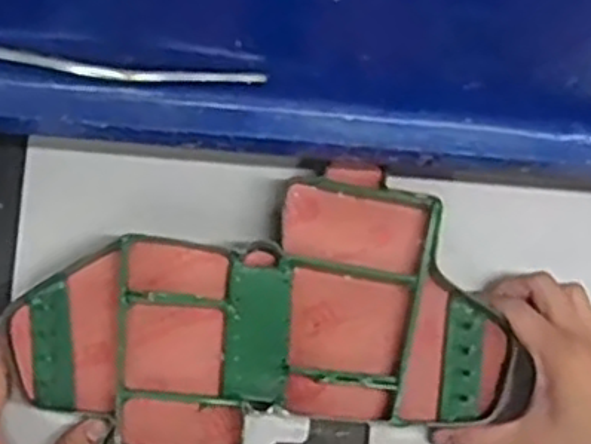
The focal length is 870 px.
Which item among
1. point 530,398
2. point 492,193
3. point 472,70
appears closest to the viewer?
point 472,70

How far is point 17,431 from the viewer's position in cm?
55.0

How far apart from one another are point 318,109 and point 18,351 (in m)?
0.242

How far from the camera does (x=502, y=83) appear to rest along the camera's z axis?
0.493 metres

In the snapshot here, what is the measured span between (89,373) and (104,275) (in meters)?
0.064

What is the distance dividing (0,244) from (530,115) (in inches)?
13.96

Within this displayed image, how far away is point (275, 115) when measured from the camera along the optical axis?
0.502 m

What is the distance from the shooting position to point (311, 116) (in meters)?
0.504

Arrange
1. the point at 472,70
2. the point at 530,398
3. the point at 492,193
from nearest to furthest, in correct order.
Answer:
the point at 472,70
the point at 530,398
the point at 492,193

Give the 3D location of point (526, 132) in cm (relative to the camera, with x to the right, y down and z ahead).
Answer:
(13.5, -5.2, 51.9)

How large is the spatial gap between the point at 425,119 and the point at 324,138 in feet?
0.198

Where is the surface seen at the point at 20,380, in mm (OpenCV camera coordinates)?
(-173, 100, 535)

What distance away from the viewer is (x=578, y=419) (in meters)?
0.522

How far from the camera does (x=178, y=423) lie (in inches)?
21.13

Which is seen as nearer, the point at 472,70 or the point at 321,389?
the point at 472,70

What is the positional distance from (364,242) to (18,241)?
0.236 meters

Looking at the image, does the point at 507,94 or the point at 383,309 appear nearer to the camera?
the point at 507,94

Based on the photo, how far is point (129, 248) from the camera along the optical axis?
565 millimetres

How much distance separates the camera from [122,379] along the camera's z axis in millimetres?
533

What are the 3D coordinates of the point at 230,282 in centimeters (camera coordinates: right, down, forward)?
(-4.3, 4.0, 56.8)

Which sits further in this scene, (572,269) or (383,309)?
(572,269)

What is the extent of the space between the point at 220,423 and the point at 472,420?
158 mm

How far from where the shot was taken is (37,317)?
0.546m
